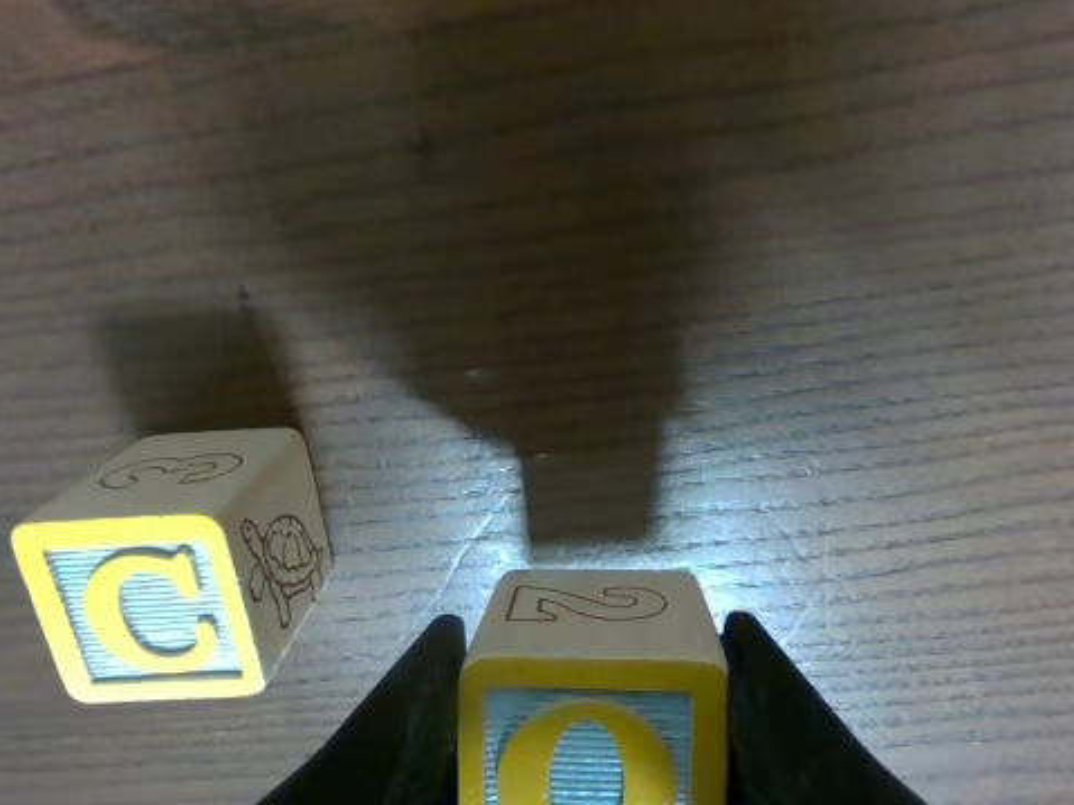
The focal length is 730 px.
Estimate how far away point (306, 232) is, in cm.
11.1
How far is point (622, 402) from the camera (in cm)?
12.0
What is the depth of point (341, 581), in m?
0.13
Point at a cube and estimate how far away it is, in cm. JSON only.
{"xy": [176, 554], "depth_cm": 9.6}
